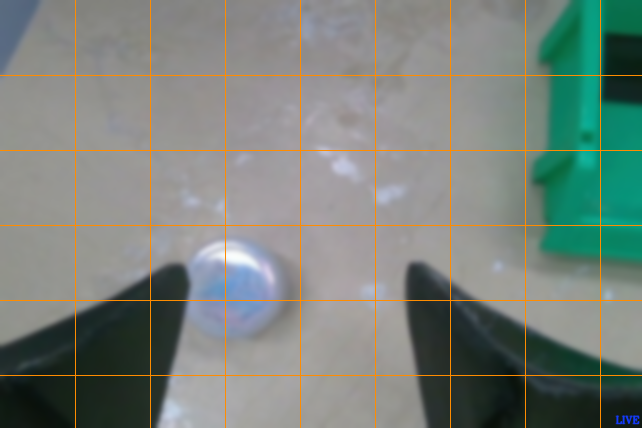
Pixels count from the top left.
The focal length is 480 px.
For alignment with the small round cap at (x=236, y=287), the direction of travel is left.
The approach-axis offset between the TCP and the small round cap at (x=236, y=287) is 0.067 metres.
